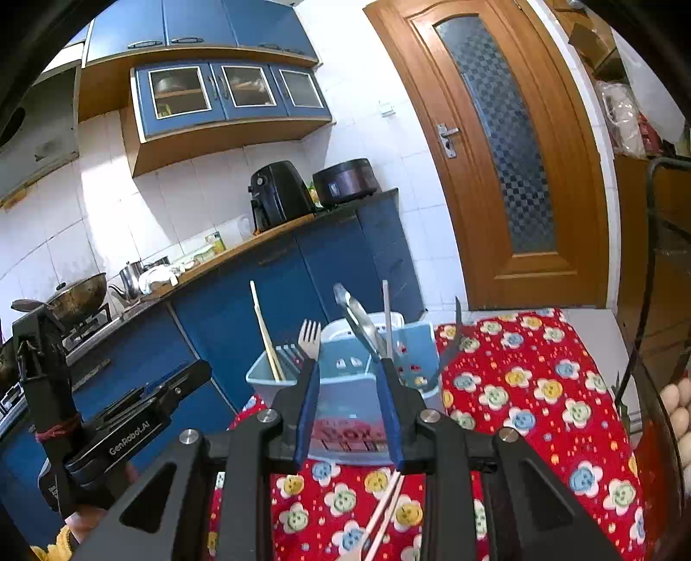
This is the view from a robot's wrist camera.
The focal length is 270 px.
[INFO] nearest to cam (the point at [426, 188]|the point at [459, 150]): the point at [459, 150]
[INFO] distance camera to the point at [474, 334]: 16.3 inches
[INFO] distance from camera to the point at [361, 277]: 45.4 inches
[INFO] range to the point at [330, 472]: 10.6 inches
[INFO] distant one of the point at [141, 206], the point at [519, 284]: the point at [519, 284]
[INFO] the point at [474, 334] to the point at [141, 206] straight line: 50.1 inches
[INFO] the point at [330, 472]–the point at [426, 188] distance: 54.0 inches
